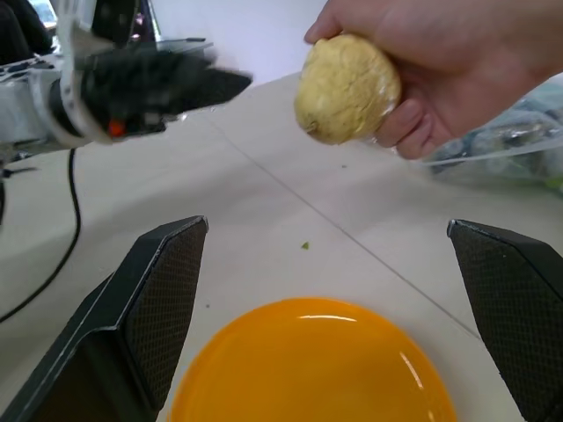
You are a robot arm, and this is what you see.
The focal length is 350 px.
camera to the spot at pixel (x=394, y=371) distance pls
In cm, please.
~27 centimetres

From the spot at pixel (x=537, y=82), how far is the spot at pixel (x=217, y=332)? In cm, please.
~30 centimetres

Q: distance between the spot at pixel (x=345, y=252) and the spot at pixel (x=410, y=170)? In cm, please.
~19 centimetres

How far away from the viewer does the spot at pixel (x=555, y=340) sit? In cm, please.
~6 centimetres

